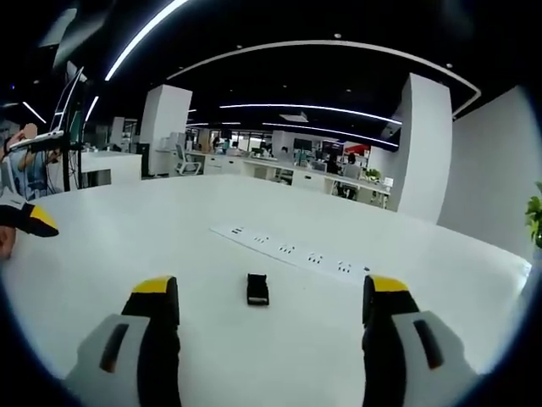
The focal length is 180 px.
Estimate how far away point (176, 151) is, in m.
3.21
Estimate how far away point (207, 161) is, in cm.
278.0
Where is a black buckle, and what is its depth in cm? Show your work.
Pixel: (257, 288)
Endpoints: (246, 289), (268, 289)
Apparent size = 268 − 246 = 22 px
Actual size ≈ 2.0 cm
Depth = focal length × actual size / apparent size = 180 × 2.0 / 22 = 16.4 cm
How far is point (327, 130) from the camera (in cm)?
445.6
